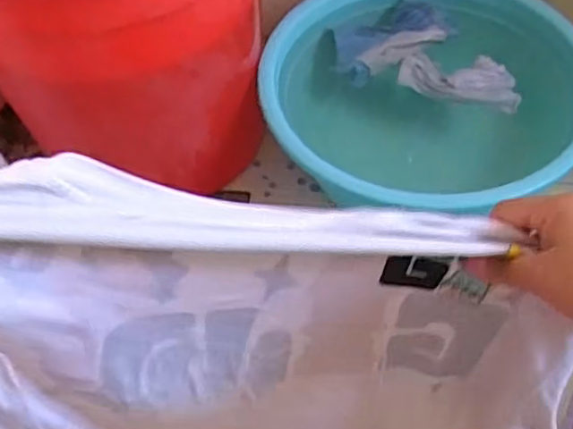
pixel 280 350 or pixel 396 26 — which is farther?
pixel 396 26

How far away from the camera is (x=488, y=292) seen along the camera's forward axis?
37.9 centimetres

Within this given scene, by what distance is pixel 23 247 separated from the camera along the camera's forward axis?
33.6cm

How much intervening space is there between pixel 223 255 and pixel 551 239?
176 millimetres

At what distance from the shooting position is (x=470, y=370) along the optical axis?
17.59 inches

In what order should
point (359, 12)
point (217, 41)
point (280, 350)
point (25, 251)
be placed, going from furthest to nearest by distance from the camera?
point (359, 12) → point (217, 41) → point (280, 350) → point (25, 251)

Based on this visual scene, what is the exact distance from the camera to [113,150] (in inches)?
36.72

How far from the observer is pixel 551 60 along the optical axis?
0.90 metres

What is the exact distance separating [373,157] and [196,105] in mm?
579

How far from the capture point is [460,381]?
1.494ft

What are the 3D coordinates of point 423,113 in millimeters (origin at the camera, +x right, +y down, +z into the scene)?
(242, -178, 1137)

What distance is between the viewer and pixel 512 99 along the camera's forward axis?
0.88 m

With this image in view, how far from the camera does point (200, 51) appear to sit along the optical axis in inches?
31.19

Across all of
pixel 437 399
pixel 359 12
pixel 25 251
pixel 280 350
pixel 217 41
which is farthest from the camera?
pixel 359 12

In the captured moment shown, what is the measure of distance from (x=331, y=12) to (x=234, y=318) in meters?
0.71

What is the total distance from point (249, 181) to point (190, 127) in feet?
0.61

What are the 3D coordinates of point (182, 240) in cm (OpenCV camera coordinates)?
(-5.5, 1.4, 35.6)

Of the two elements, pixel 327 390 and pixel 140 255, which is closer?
pixel 140 255

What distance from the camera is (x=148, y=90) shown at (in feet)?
2.69

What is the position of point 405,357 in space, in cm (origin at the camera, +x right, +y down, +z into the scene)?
(8.2, 9.8, 44.2)

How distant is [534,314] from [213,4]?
0.53 m

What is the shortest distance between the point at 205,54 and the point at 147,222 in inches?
19.59

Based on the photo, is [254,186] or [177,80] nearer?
[177,80]
